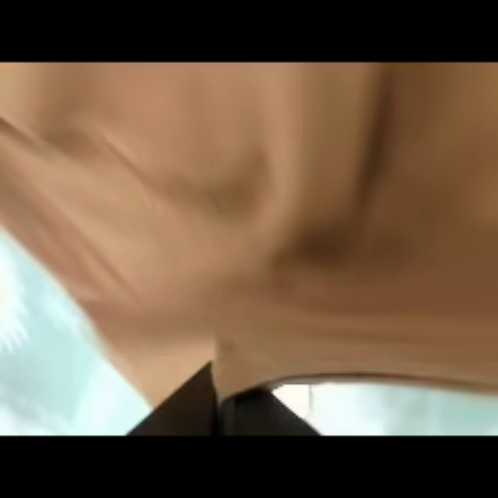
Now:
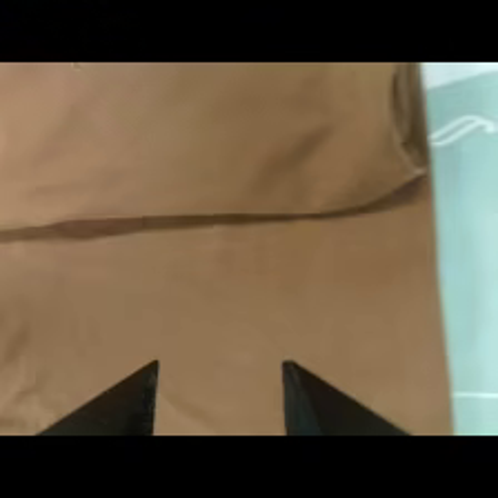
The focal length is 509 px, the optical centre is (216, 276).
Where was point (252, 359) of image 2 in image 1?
out of view
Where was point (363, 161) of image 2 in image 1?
out of view
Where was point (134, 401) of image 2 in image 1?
on the gripper
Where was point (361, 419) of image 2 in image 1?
on the gripper
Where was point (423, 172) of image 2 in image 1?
out of view
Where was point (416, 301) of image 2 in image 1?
out of view
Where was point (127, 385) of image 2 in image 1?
on the gripper
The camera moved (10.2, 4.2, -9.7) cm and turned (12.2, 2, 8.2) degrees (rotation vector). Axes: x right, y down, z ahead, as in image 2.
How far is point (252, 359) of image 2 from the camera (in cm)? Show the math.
In image 1: out of view, so can't triangulate
Depth by eye ≈ 30.3 cm
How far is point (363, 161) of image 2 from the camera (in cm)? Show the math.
In image 1: out of view, so can't triangulate
Depth by eye ≈ 23.5 cm
